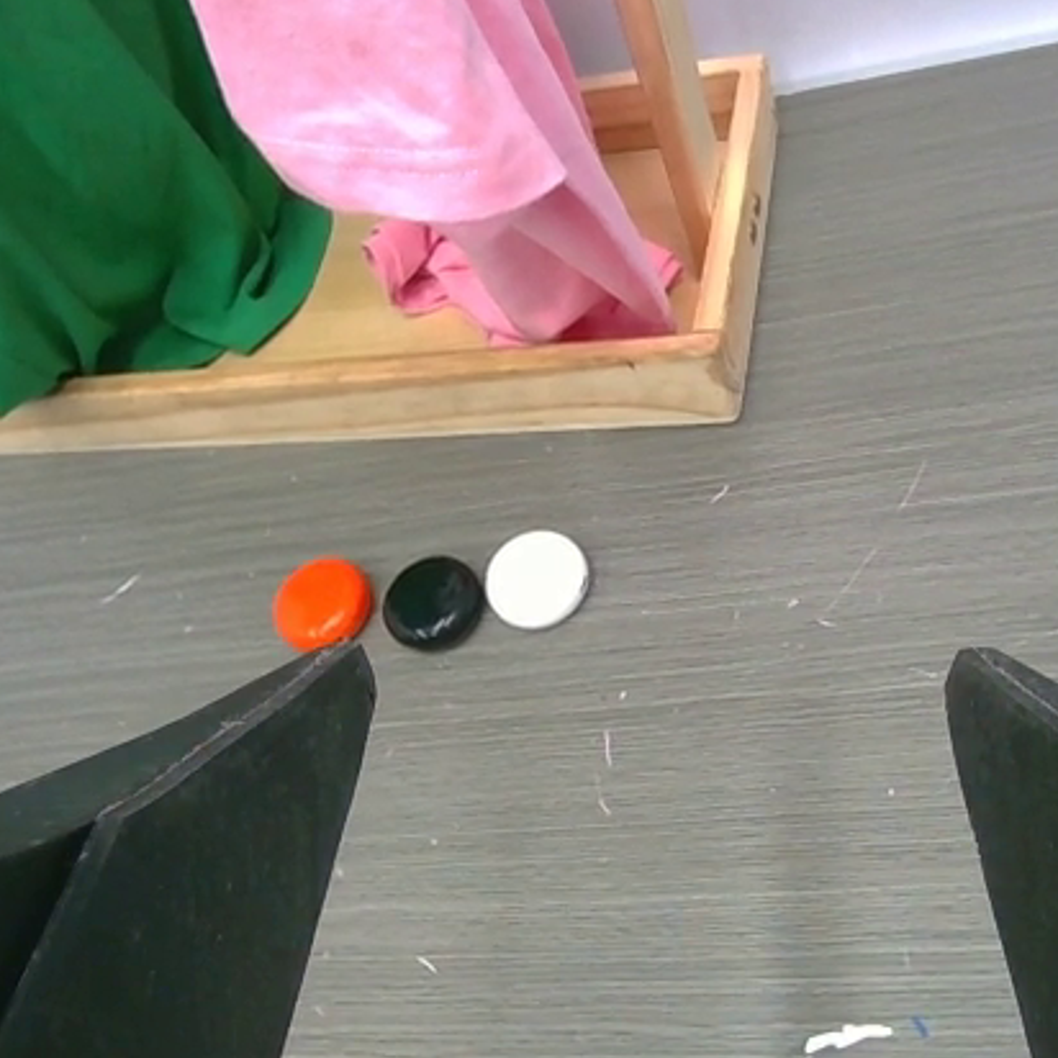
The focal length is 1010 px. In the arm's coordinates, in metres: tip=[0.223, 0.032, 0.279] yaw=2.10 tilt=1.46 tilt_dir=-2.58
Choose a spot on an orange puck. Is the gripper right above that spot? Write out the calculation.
Orange puck: at (319, 609)
Going straight down, the gripper lands at: (839, 990)
Offset right in the picture ~ -0.236 m
Offset up in the picture ~ 0.179 m
Picture right, in the arm's axes = (cos(yaw), sin(yaw)) = (cos(2.10), sin(2.10)) = (-0.505, 0.863)
Picture up, in the arm's axes = (-sin(yaw), cos(yaw)) = (-0.863, -0.505)
Move = offset right * picture right + offset up * picture up = -0.236 * (-0.505, 0.863) + 0.179 * (-0.863, -0.505) = (-0.035, -0.294) m
Goal = tip + move = (0.223, 0.032) + (-0.035, -0.294) = (0.188, -0.262) m
Length of the move = sqrt((-0.035)**2 + (-0.294)**2) = 0.296 m
Lined up (within 0.02 m)? 0.296 >= 0.02, so no
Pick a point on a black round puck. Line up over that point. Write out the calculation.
Black round puck: at (435, 599)
Going straight down, the gripper lands at: (839, 990)
Offset right in the picture ~ -0.174 m
Offset up in the picture ~ 0.176 m
Picture right, in the arm's axes = (cos(yaw), sin(yaw)) = (cos(2.10), sin(2.10)) = (-0.505, 0.863)
Picture up, in the arm's axes = (-sin(yaw), cos(yaw)) = (-0.863, -0.505)
Move = offset right * picture right + offset up * picture up = -0.174 * (-0.505, 0.863) + 0.176 * (-0.863, -0.505) = (-0.064, -0.239) m
Goal = tip + move = (0.223, 0.032) + (-0.064, -0.239) = (0.159, -0.207) m
Length of the move = sqrt((-0.064)**2 + (-0.239)**2) = 0.247 m
Already lined up (within 0.02 m)? 0.247 >= 0.02, so no
